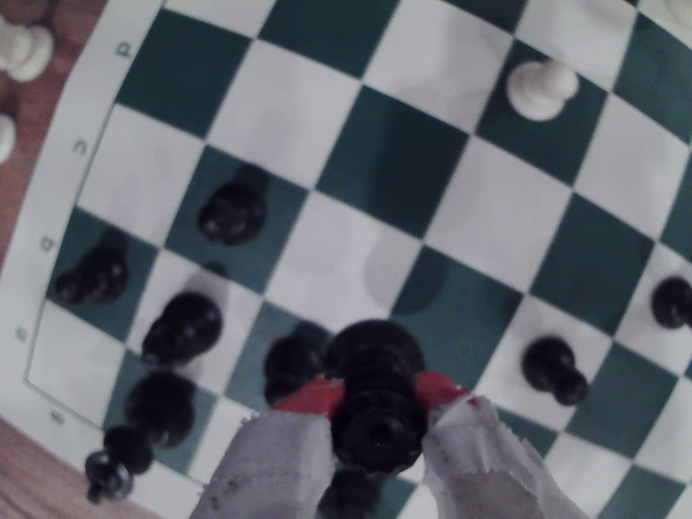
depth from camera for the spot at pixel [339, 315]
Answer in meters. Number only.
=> 0.197
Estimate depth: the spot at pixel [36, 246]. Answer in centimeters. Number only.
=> 19.8
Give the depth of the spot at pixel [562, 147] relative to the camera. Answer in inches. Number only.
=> 7.4
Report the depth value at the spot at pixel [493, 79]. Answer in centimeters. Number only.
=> 18.7
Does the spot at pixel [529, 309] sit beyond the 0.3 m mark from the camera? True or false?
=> False.
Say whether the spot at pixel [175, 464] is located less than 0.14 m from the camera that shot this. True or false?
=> False.
